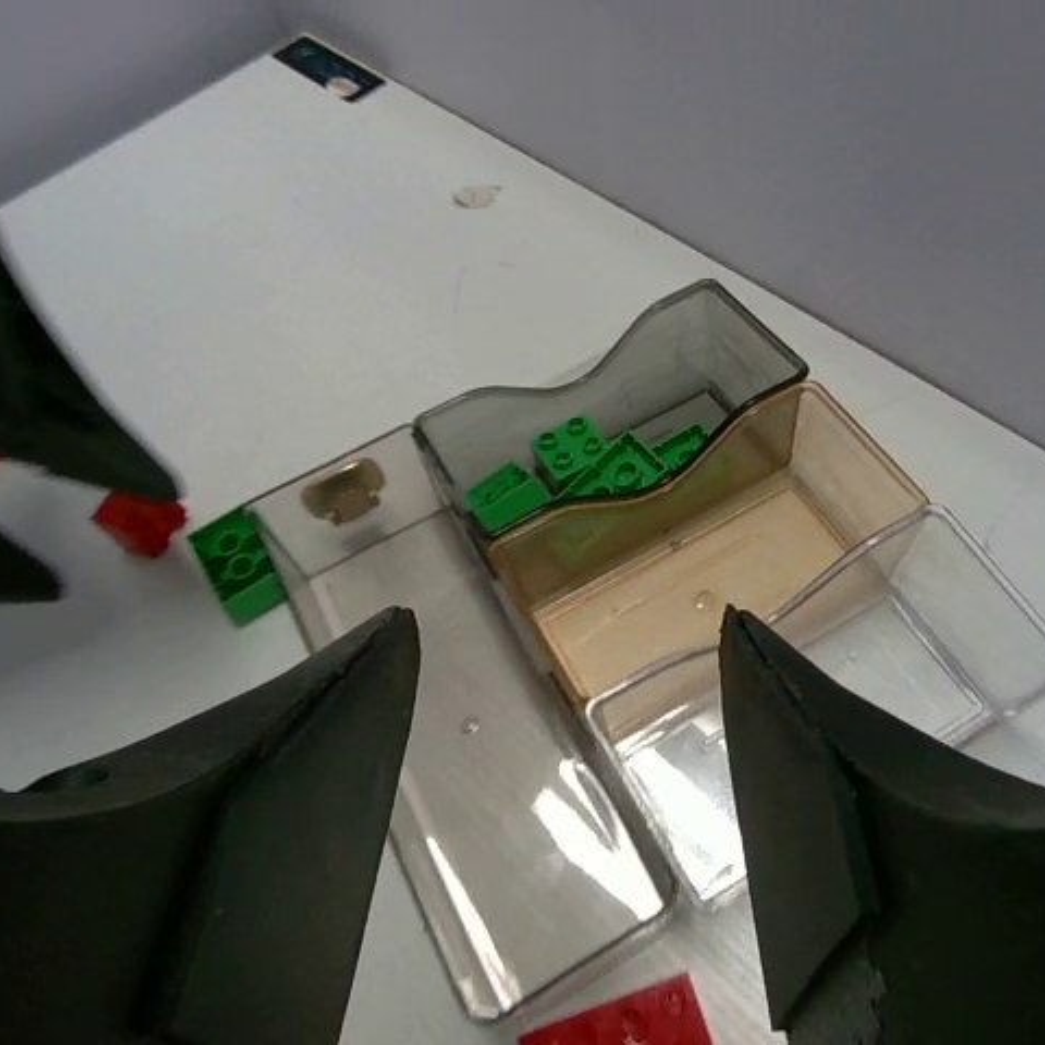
Query: Exceeds 6.6 centimetres in width: the green lego at (227, 545)? Answer yes or no.
Result: no
